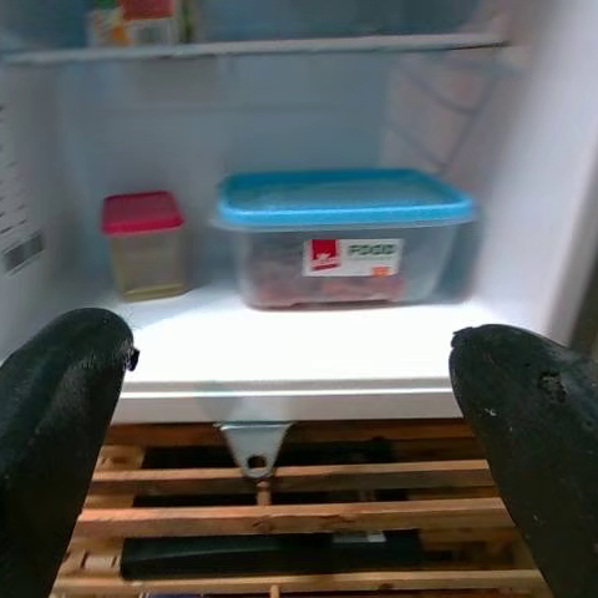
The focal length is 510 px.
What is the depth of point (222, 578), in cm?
43.1
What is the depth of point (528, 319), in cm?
31.7
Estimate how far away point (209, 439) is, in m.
0.344
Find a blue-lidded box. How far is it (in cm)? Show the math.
Position in the image: (323, 236)
Edges: (235, 241), (457, 232)
Apparent span = √((457 − 235)² + (241 − 232)²) = 222 px
Actual span ≈ 15.9 cm
Depth = focal length × actual span / apparent span = 510 × 15.9 / 222 = 36.5 cm
